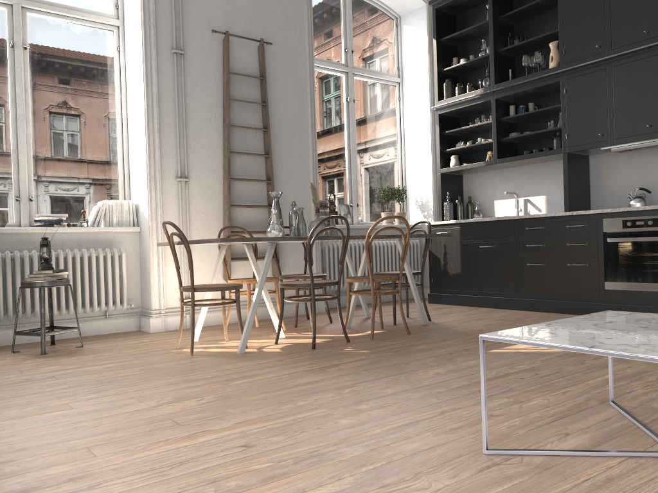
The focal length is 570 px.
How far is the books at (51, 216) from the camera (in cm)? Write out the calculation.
Edges: (35, 216), (68, 216)
Actual size ≈ 28.0 cm
Size in the image = 68 - 35 = 33 px
Distance from the camera = focal length * actual size / size in the image = 570 * 28.0 / 33 = 483.6 cm
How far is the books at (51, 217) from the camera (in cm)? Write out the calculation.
Edges: (34, 218), (67, 217)
Actual size ≈ 27.7 cm
Size in the image = sqrt((67 - 34)^2 + (218 - 217)^2) = 33 px
Distance from the camera = focal length * actual size / size in the image = 570 * 27.7 / 33 = 478.5 cm
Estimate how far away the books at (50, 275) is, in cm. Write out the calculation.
Edges: (27, 275), (68, 275)
Actual size ≈ 30.6 cm
Size in the image = 68 - 27 = 41 px
Distance from the camera = focal length * actual size / size in the image = 570 * 30.6 / 41 = 425.4 cm
